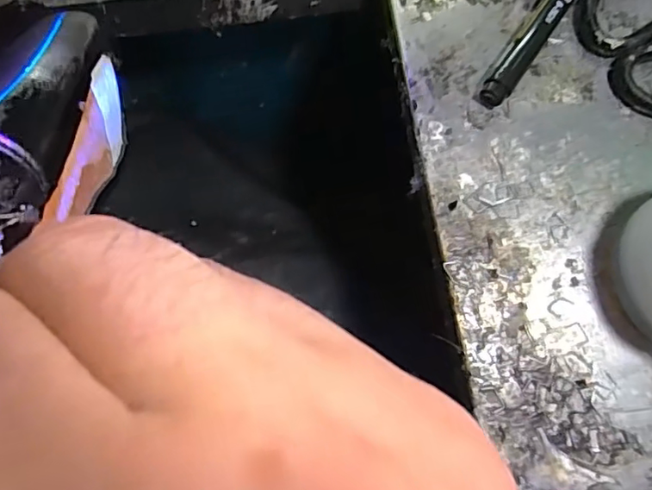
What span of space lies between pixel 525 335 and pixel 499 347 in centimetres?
1.6

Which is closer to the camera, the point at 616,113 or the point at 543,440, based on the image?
the point at 543,440

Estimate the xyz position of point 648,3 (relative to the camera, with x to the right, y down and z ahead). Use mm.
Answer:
(203, -152, 346)

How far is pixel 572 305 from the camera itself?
0.298 meters

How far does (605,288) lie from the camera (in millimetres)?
300

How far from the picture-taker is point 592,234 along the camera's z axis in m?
0.307

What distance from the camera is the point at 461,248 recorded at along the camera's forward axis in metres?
0.304

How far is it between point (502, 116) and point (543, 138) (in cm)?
2.7

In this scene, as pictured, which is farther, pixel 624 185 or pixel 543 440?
pixel 624 185

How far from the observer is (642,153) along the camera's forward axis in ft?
1.048

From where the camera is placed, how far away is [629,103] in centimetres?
32.4

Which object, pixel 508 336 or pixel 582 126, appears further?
pixel 582 126

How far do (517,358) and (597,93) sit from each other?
0.164 metres

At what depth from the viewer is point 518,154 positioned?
0.316 meters

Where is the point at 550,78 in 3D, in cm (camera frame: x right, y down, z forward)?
(13.5, -9.9, 32.8)

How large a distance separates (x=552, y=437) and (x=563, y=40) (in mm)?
229

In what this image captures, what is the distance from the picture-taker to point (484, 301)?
29.6cm

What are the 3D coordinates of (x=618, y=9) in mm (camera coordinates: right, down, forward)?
(182, -146, 341)

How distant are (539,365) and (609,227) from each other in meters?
0.088

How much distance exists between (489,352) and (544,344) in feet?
0.097

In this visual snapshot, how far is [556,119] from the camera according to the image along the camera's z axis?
1.059ft
